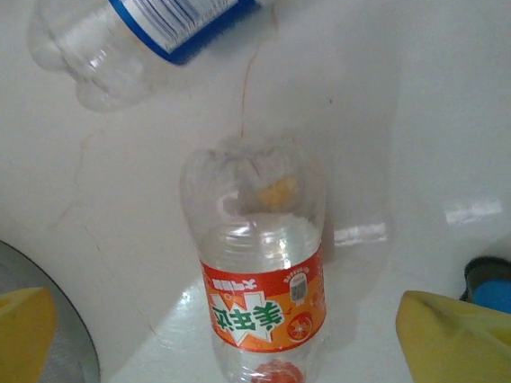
Query: how far ahead along the gripper direction is the bottle near <254, 193>
Result: That'd be 0.057 m.
Query: In the gripper frame, how far must I translate up or down so I'm aligned with the bottle near <254, 193>?
Result: Approximately 0.003 m up.
Query: Does reaching the bottle near <254, 193> mean moving the hand left or right?
Result: My answer: right.
